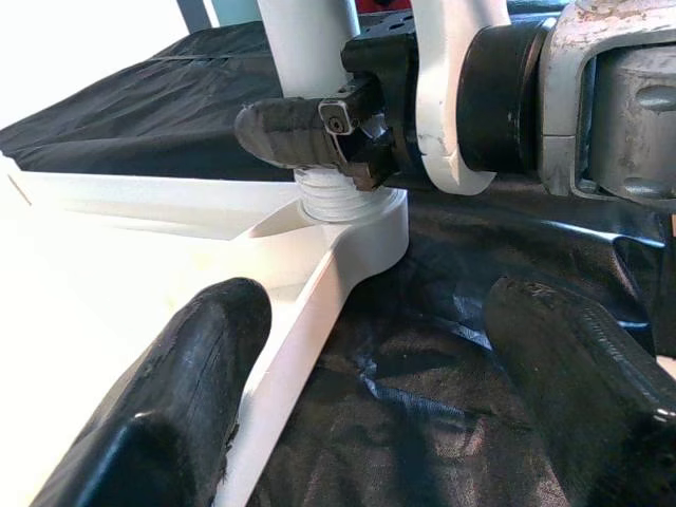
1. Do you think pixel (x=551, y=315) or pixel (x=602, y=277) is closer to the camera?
Pixel (x=551, y=315) is nearer.
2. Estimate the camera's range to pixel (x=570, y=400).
I'd estimate 7.0 centimetres.
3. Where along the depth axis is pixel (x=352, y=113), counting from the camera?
Roughly 13.5 centimetres.
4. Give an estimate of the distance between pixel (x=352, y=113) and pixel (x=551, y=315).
The distance is about 8.7 centimetres.
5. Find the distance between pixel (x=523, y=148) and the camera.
Close to 11.5 centimetres.
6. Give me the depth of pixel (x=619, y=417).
Somewhere near 6.0 centimetres.
